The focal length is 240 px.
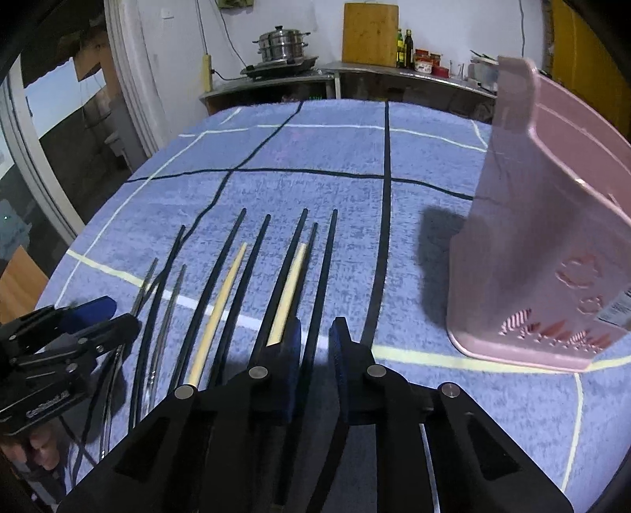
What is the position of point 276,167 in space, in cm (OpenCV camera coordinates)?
(-3.9, -10.4, 24.4)

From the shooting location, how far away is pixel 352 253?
16.1 centimetres

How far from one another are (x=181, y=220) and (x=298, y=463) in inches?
8.63

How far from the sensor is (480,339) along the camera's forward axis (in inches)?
4.08

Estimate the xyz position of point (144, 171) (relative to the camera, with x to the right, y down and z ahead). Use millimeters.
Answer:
(-281, -156, 310)

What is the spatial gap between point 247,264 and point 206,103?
1367 mm

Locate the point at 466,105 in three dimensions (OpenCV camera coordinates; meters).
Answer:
(0.882, -0.921, 0.964)

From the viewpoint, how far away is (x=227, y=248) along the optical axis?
17.7cm

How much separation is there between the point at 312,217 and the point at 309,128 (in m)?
0.206

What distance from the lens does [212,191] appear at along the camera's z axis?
230mm

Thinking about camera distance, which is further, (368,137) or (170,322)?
(368,137)

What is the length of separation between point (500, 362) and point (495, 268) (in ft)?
0.213

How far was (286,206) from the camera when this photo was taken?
199mm

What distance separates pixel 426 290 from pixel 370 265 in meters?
0.040

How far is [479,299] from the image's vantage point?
0.316ft

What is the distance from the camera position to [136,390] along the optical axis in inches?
4.34

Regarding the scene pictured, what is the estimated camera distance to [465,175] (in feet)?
0.706

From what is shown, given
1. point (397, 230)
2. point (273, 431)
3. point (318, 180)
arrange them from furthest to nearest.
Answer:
point (318, 180)
point (397, 230)
point (273, 431)

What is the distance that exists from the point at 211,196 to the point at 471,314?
0.241 m

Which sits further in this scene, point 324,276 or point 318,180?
point 318,180

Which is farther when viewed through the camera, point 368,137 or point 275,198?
point 368,137

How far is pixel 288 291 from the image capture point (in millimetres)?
148

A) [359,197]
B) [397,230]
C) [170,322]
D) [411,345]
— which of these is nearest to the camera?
[411,345]
